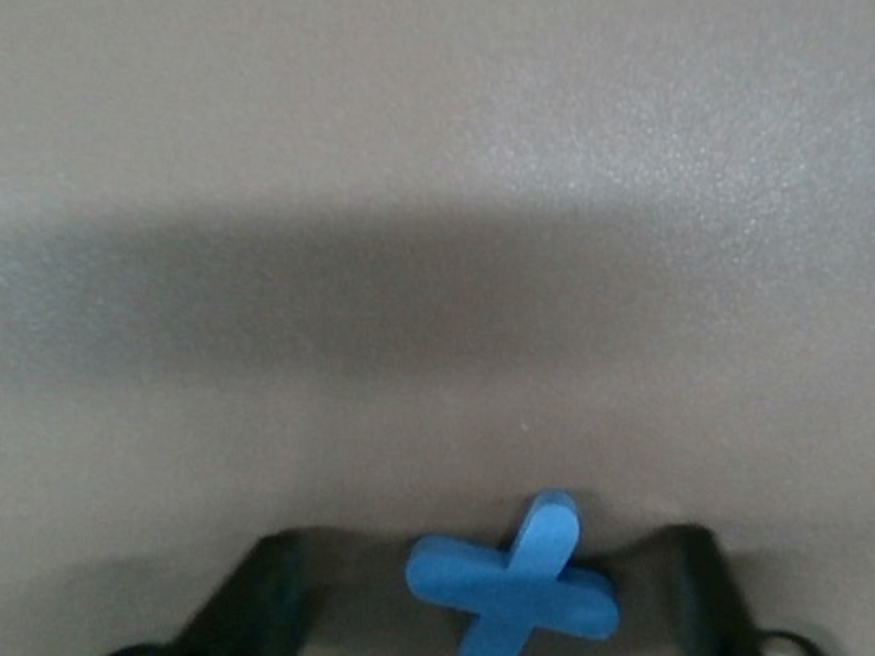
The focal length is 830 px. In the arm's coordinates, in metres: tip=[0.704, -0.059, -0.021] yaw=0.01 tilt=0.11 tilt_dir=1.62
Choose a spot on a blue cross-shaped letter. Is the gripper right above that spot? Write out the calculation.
Blue cross-shaped letter: at (520, 588)
Where the gripper would land: (487, 556)
Error right in the picture ≈ 0.007 m
Error up in the picture ≈ 0.005 m (as if seen from straight overhead; perspective puts the point's pixel below the landing spot)
Picture right, in the arm's axes = (cos(yaw), sin(yaw)) = (cos(0.01), sin(0.01)) = (1.000, 0.010)
Picture up, in the arm's axes = (-sin(yaw), cos(yaw)) = (-0.010, 1.000)
Move = error right × picture right + error up × picture up = 0.007 × (1.000, 0.010) + 0.005 × (-0.010, 1.000) = (0.007, 0.005) m
Target = tip + move = (0.704, -0.059) + (0.007, 0.005) = (0.711, -0.054) m
Length of the move = √(0.007² + 0.005²) = 0.009 m
Lined up (within 0.02 m)? 0.009 < 0.02, so yes
